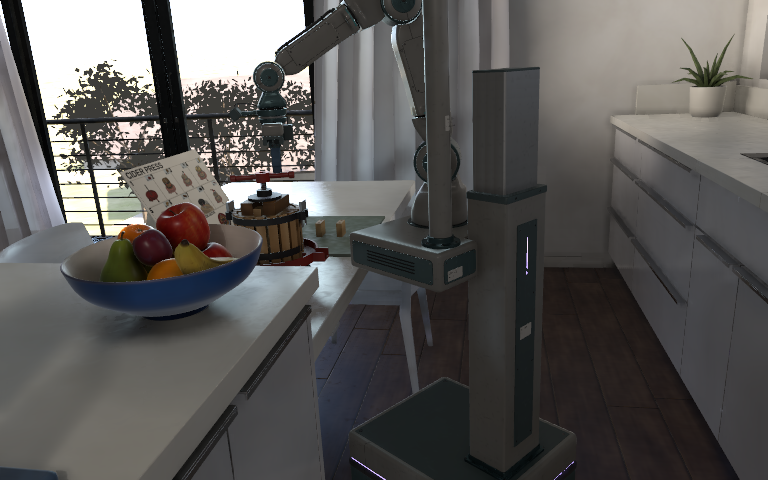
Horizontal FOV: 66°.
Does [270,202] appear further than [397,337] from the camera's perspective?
No

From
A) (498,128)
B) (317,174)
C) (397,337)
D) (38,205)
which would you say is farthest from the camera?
(38,205)

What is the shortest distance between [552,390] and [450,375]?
411 mm

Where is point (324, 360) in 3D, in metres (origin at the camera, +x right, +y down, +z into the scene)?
(-0.265, 0.538, 2.662)

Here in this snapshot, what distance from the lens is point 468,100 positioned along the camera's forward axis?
3.298 metres

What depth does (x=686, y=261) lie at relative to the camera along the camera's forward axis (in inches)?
83.67

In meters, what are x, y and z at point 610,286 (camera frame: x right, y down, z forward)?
(1.265, 0.260, 3.332)

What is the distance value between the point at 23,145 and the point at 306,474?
3798mm

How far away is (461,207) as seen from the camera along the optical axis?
1.491 meters

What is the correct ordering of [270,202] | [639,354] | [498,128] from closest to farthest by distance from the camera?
[498,128] → [270,202] → [639,354]

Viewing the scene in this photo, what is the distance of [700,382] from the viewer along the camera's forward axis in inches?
77.81

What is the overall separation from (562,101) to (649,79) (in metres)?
0.469

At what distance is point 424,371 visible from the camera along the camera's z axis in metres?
2.525

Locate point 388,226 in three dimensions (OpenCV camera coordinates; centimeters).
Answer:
(1.1, -3.4, 152.1)

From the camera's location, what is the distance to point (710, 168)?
1.808 metres

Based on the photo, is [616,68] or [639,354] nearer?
[639,354]

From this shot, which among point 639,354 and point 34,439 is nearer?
point 34,439

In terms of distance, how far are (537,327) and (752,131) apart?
1.672 m

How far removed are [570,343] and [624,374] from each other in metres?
0.320

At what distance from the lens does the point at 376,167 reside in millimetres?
3565

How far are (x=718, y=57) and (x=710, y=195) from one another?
172.2cm

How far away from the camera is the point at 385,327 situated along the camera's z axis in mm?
2962

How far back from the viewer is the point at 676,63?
323.8 centimetres
